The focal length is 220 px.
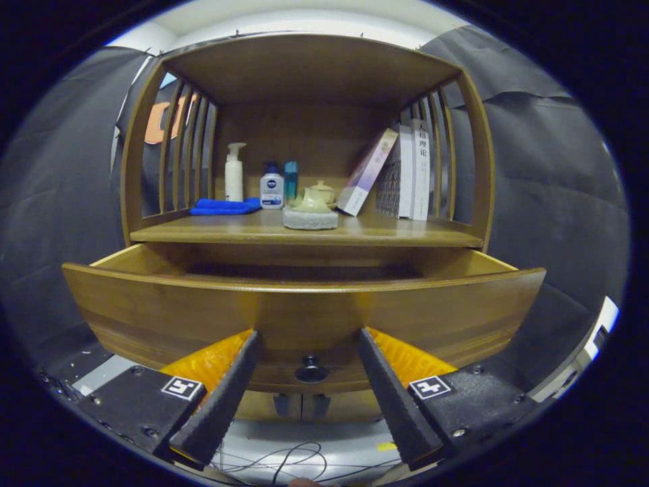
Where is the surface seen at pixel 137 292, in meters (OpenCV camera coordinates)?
(-0.147, 0.045, 0.119)

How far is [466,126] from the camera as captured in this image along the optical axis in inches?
28.36

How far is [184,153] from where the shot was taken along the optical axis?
381mm

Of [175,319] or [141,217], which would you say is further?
[141,217]

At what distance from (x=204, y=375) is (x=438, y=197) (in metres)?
0.48

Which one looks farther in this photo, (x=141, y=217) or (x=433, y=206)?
(x=433, y=206)

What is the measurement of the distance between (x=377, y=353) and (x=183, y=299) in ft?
0.44

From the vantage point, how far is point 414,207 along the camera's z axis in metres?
0.44

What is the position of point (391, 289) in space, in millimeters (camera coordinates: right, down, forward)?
(45, 35, 136)

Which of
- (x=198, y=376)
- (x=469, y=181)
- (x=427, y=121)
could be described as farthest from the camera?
(x=469, y=181)

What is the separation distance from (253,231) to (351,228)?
131 mm

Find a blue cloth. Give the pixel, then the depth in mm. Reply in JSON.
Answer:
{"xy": [226, 206], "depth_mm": 430}

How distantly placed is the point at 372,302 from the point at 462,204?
99.0 centimetres

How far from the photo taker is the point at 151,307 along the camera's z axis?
0.406ft

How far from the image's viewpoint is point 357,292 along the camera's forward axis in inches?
5.28

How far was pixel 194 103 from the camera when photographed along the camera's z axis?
1.116ft

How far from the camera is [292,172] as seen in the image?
20.53 inches

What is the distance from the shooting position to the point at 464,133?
748mm
